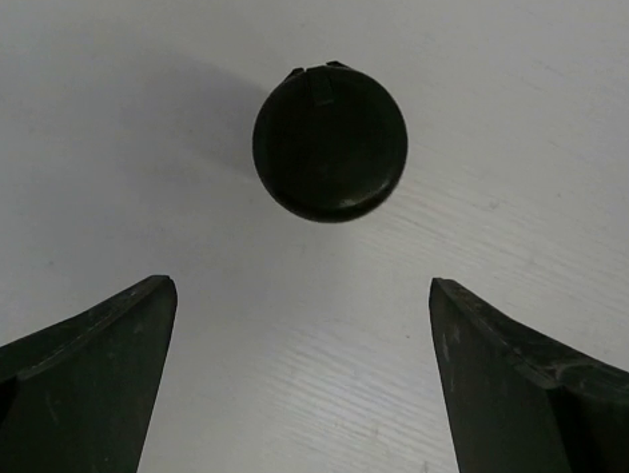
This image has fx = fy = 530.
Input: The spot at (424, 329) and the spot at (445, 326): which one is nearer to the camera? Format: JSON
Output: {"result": "spot at (445, 326)"}
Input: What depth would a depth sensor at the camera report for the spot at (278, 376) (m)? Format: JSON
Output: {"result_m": 0.246}
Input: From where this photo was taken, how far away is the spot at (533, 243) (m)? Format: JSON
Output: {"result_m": 0.245}
